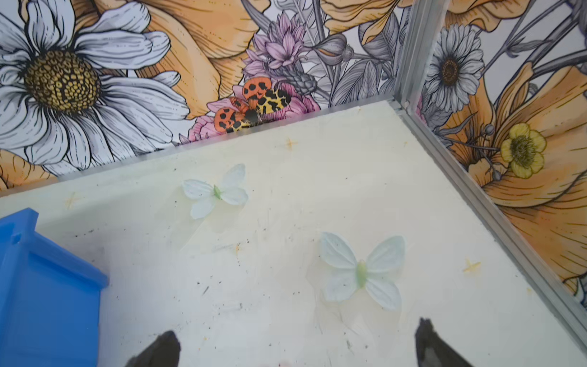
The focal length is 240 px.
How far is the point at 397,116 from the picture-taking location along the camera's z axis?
420 mm

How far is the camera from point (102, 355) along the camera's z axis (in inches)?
9.74

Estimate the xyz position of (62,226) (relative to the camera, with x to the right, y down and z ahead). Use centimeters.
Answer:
(-34.1, 6.1, 35.9)

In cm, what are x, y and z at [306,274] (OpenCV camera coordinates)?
(1.5, 10.0, 27.3)

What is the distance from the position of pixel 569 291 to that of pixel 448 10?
1.226 feet

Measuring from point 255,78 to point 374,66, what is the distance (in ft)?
0.727

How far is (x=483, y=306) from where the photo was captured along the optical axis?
234 mm

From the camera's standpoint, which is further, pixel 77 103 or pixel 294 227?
pixel 77 103

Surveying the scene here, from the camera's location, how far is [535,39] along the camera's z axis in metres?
0.273

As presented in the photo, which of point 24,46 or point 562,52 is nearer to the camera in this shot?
point 562,52

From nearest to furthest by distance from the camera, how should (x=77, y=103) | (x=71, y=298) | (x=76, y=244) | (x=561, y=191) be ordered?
1. (x=71, y=298)
2. (x=561, y=191)
3. (x=76, y=244)
4. (x=77, y=103)

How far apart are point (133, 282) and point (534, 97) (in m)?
0.519

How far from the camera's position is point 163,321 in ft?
0.856

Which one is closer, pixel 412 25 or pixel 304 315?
pixel 304 315

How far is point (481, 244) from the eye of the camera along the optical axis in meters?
0.272

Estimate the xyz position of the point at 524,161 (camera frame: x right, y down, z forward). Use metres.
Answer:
(0.293, -0.026, 0.302)

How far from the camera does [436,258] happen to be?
26.9 cm

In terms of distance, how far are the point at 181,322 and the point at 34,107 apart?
0.401m

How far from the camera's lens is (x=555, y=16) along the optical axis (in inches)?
10.00

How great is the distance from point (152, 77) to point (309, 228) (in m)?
0.333

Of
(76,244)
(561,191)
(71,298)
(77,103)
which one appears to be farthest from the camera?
(77,103)

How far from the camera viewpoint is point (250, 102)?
1.509 feet

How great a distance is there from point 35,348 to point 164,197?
0.210m
